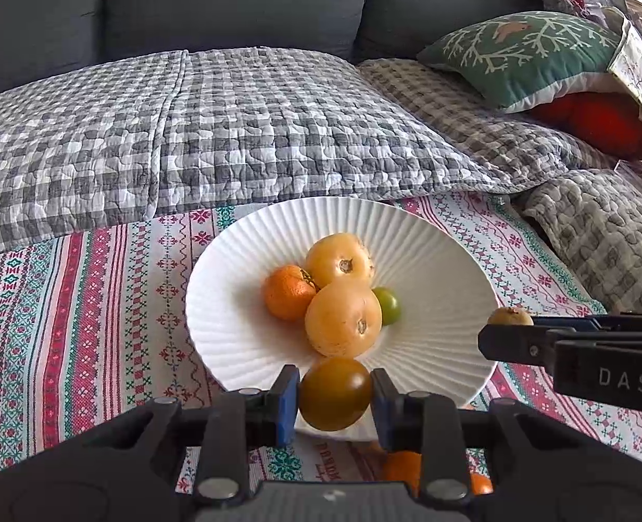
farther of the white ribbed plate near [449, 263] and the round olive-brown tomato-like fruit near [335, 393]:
The white ribbed plate
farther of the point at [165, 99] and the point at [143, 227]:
The point at [165, 99]
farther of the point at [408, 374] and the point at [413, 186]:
The point at [413, 186]
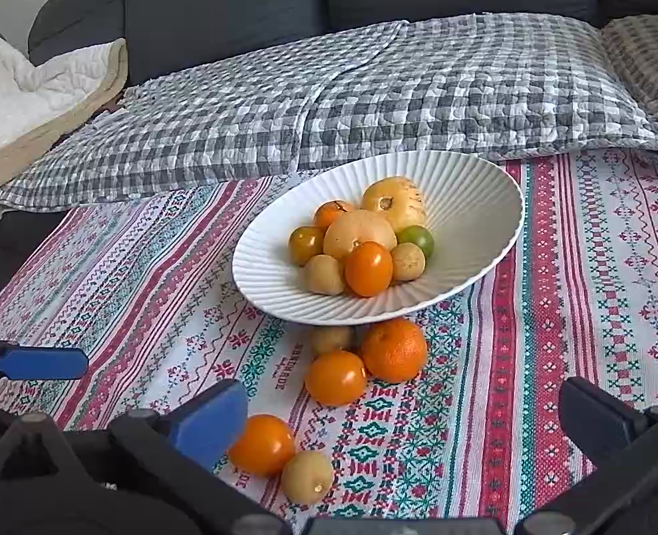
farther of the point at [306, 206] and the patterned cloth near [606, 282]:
The point at [306, 206]
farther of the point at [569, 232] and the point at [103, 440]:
The point at [569, 232]
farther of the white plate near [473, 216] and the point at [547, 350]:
The white plate near [473, 216]
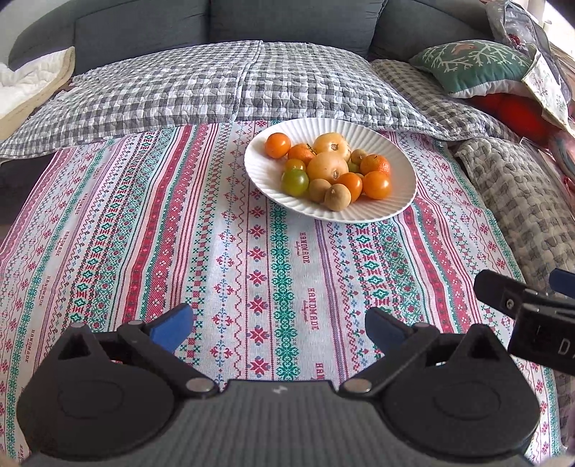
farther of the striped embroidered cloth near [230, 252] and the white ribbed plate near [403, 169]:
The white ribbed plate
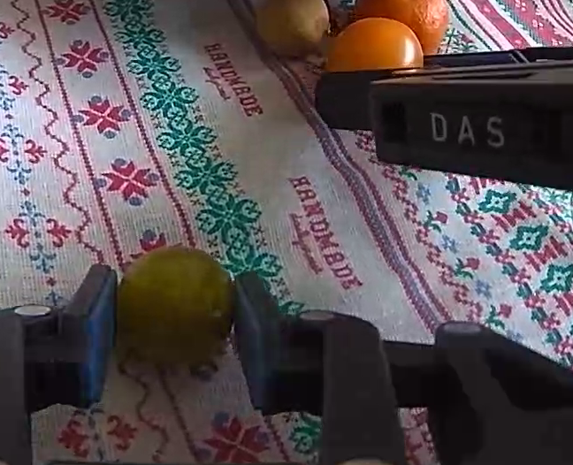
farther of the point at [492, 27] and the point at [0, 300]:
The point at [492, 27]
